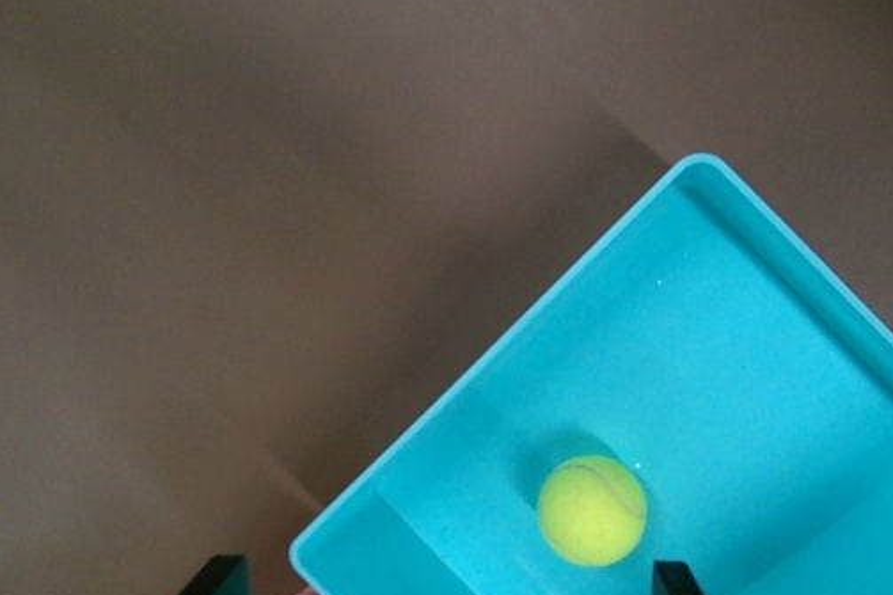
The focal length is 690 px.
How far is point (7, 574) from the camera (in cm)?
57.6
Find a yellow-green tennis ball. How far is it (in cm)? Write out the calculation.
Pixel: (593, 501)
Endpoints: (592, 455), (592, 565)
Span in the image = 565 - 455 = 110 px
Real span ≈ 6.4 cm
Distance from the camera = focal length × real span / span in the image = 690 × 6.4 / 110 = 40.1 cm
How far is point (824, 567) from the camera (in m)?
0.407
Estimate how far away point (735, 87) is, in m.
0.390
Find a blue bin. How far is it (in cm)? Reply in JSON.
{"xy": [829, 492], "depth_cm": 42.6}
